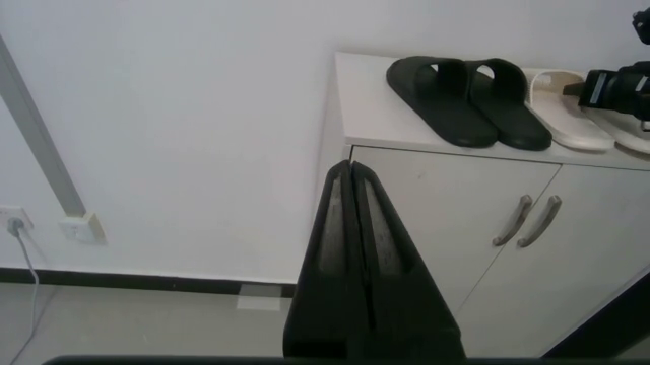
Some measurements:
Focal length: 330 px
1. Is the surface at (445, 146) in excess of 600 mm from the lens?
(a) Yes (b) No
b
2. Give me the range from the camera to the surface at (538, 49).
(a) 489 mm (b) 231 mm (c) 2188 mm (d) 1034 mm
a
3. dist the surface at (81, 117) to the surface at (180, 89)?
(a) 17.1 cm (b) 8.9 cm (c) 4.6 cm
a
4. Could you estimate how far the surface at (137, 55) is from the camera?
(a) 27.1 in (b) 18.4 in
b
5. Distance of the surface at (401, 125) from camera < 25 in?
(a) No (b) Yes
b
